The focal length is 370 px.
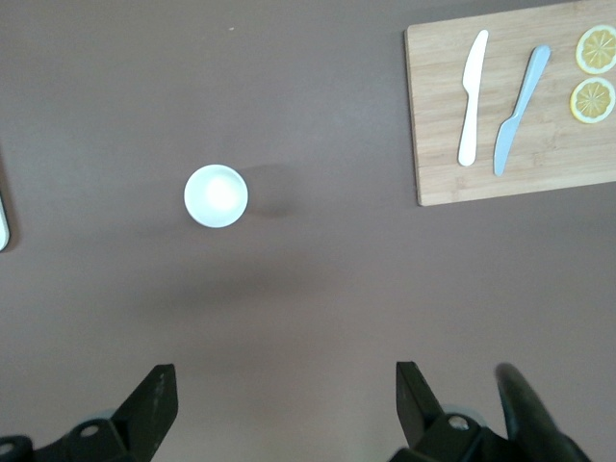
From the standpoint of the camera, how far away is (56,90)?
1.660ft

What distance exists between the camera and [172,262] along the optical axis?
55.1cm

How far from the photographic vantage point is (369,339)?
1.880 feet

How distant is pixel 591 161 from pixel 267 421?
2.037 feet

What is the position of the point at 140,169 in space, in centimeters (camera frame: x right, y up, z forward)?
(-24.2, 8.9, 52.6)

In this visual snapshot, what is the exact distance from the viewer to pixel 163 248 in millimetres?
547

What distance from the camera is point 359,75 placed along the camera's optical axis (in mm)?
504

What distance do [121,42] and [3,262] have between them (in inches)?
14.42

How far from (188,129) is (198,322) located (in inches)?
11.27

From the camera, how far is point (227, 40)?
1.625ft

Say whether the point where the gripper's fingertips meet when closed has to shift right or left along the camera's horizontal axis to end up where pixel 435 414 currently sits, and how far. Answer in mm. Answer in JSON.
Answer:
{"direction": "right", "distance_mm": 49}

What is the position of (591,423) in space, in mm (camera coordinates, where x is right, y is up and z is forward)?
(456, -311, 600)

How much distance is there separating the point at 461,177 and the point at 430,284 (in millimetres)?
162

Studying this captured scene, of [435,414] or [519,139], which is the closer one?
[435,414]

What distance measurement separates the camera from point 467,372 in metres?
0.584

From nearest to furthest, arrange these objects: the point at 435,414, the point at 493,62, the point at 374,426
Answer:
the point at 435,414 < the point at 493,62 < the point at 374,426

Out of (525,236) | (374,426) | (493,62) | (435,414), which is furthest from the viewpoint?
(374,426)

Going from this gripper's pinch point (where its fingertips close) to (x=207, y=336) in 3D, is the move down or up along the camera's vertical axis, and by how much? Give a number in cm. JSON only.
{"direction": "down", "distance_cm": 10.0}

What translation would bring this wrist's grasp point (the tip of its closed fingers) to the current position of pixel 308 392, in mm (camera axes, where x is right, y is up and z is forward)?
(8, -194, 425)

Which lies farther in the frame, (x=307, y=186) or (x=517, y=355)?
(x=517, y=355)

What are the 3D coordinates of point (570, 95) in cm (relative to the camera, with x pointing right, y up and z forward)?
(35.2, 18.5, 50.0)

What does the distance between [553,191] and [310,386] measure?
467 mm

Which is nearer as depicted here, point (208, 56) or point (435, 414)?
point (435, 414)

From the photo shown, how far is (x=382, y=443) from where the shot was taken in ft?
1.988

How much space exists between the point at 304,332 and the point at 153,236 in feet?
0.876

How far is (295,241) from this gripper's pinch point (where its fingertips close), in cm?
38.5

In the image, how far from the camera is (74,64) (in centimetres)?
50.0
